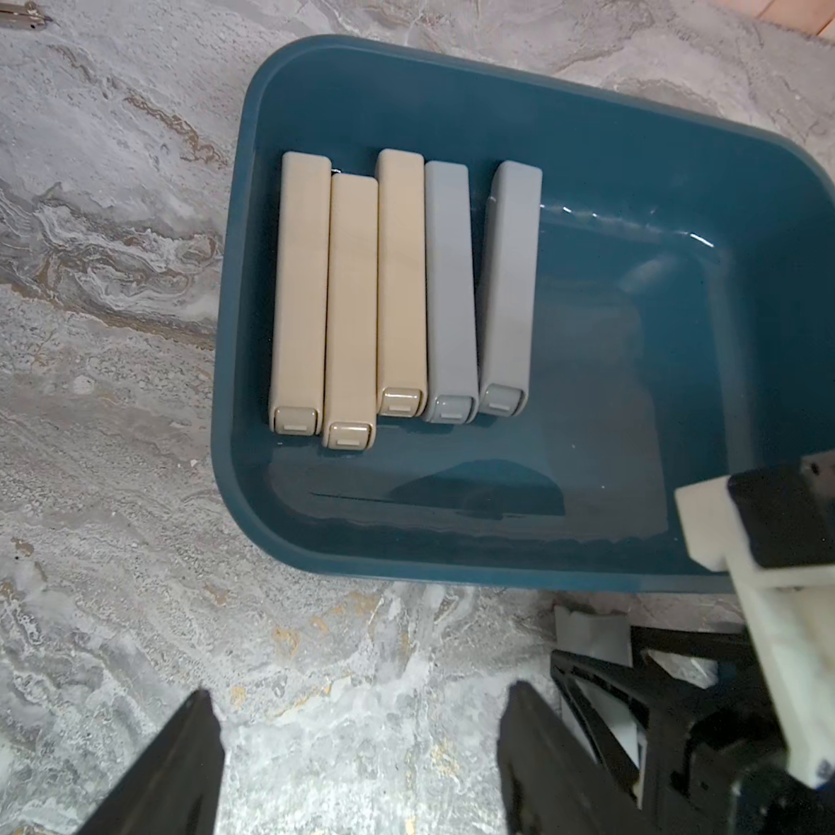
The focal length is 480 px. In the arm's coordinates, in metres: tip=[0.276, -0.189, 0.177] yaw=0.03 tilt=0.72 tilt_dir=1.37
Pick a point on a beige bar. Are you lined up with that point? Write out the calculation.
Beige bar: at (352, 278)
Spot straight below the gripper: (304, 606)
Gap right in the image ~ 0.019 m
Gap up in the image ~ 0.158 m
Image right, in the arm's axes = (cos(yaw), sin(yaw)) = (cos(0.03), sin(0.03)) = (1.000, 0.030)
Image up, in the arm's axes = (-sin(yaw), cos(yaw)) = (-0.030, 1.000)
Move = gap right * image right + gap up * image up = 0.019 * (1.000, 0.030) + 0.158 * (-0.030, 1.000) = (0.014, 0.159) m
New position = tip + move = (0.276, -0.189) + (0.014, 0.159) = (0.290, -0.030) m
Distance to move = sqrt(0.014**2 + 0.159**2) = 0.160 m
Lined up (within 0.02 m)? 0.160 >= 0.02, so no
